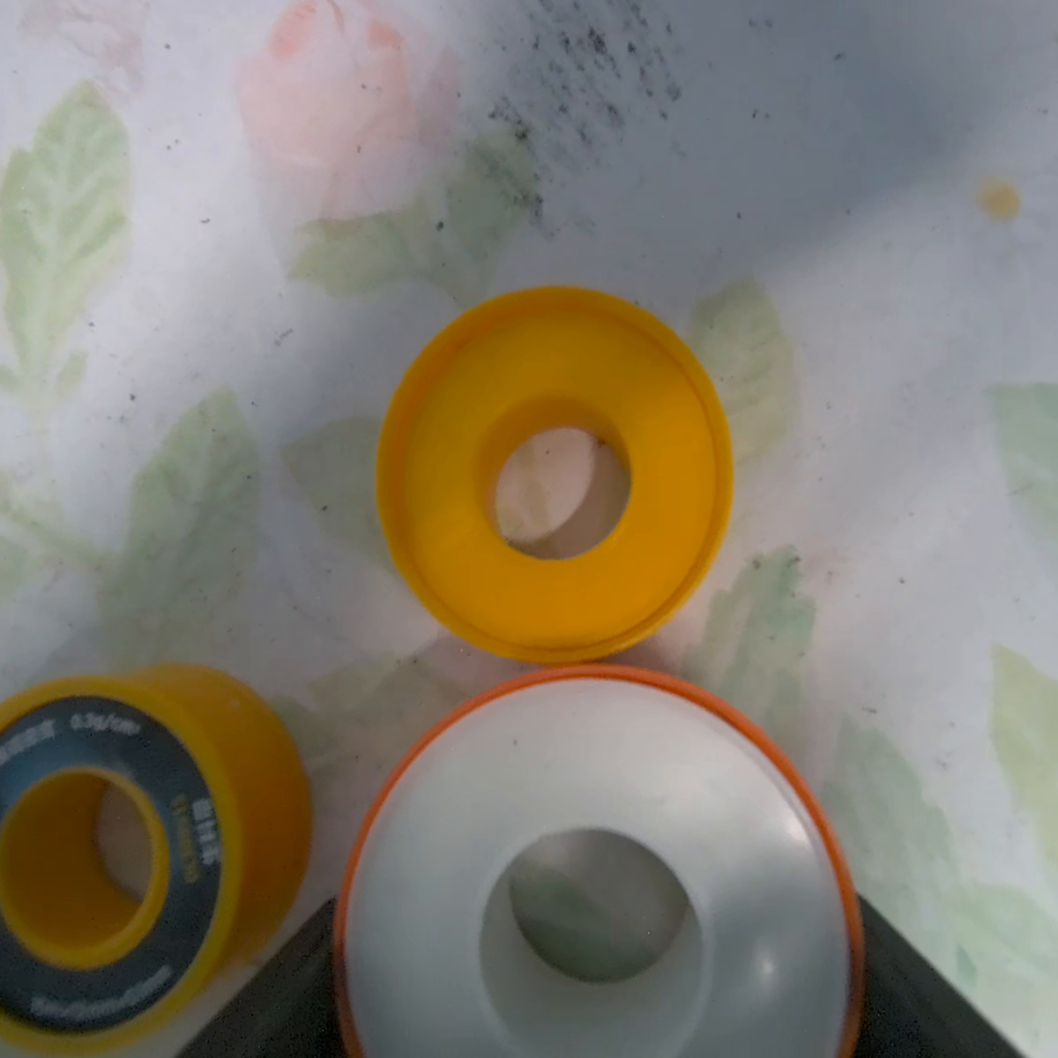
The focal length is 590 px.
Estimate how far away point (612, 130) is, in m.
0.11
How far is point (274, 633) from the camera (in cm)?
10.9
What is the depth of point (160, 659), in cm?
11.0
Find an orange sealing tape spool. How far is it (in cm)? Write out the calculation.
Pixel: (70, 964)
Endpoints: (3, 703), (207, 982)
Size in the image = √((207 − 3)² + (982 − 703)²) = 346 px
Real size ≈ 5.2 cm
Depth = focal length × real size ÷ size in the image = 590 × 5.2 ÷ 346 = 8.9 cm
